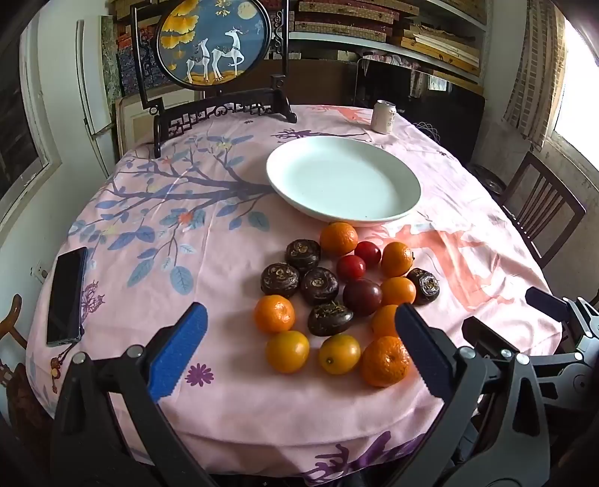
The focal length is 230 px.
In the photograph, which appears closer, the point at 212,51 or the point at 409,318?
the point at 409,318

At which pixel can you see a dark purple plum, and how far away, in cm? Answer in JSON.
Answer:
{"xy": [362, 297], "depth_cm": 20.3}

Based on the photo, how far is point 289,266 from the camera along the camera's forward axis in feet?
0.785

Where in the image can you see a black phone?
(66, 296)

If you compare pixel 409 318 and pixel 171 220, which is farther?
pixel 171 220

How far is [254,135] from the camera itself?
50.0 cm

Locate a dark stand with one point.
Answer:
(213, 41)

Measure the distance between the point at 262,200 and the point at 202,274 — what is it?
145 mm

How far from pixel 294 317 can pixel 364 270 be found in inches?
3.56

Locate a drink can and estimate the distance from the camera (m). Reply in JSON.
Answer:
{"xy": [384, 117], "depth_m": 0.531}

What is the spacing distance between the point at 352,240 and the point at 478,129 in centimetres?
166.4

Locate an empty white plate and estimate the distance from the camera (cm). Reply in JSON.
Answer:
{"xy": [343, 180], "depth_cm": 37.5}

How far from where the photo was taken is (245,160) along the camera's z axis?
41.5 cm

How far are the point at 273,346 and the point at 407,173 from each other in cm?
35.6

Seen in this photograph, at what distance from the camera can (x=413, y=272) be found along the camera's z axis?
23.7 cm

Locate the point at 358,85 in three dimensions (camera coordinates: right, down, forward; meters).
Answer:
(0.328, -0.844, 1.042)

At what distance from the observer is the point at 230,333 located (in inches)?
7.90

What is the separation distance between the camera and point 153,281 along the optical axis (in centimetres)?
23.0

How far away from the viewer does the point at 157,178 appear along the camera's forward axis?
1.261 feet

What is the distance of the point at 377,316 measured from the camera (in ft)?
0.650

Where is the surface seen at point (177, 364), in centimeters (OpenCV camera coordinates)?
(-5.0, 5.2, 7.4)

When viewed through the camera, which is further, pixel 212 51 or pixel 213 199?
pixel 212 51
